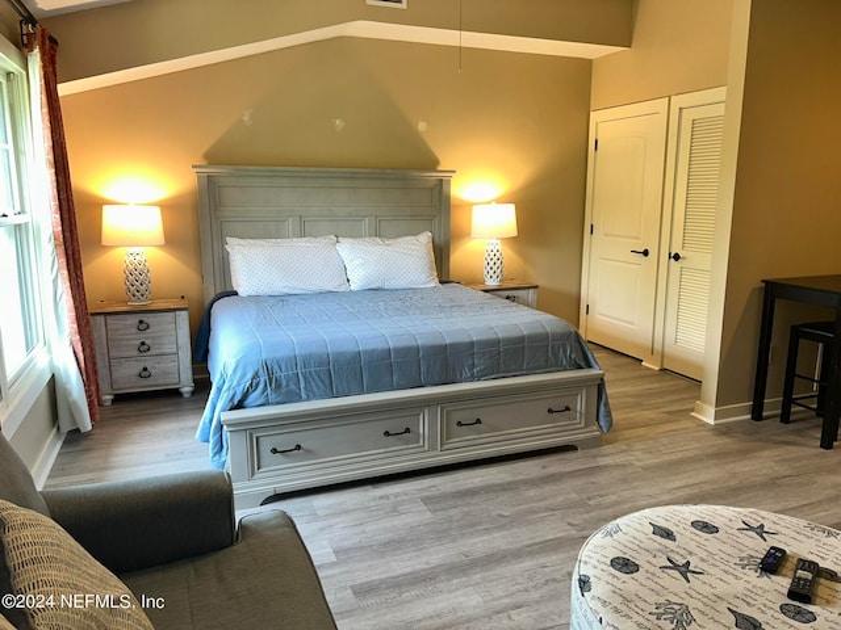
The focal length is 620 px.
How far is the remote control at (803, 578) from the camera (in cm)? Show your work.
Opposite edges: (811, 560), (798, 602)
Real size parallel to the image plane: about 10.7 cm
Apparent size = sqrt((811 - 798)^2 + (602 - 560)^2) = 44 px
Depth = focal length * real size / apparent size = 620 * 10.7 / 44 = 150.8 cm
